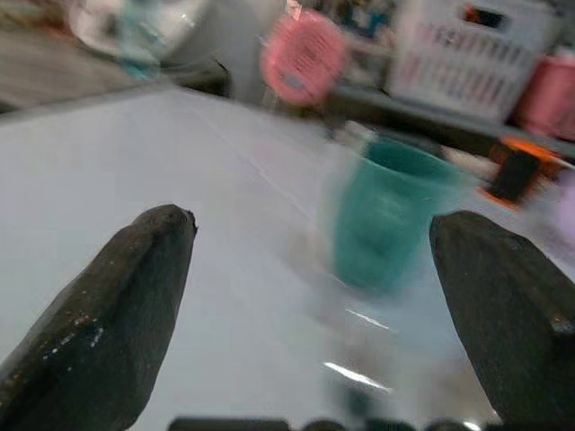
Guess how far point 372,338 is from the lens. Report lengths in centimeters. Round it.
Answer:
Approximately 22 centimeters.
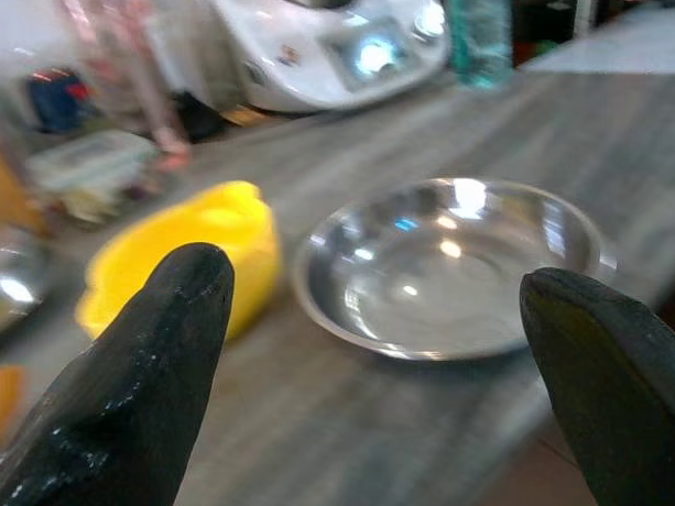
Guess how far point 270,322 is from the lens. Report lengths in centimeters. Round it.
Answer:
Approximately 27 centimeters.
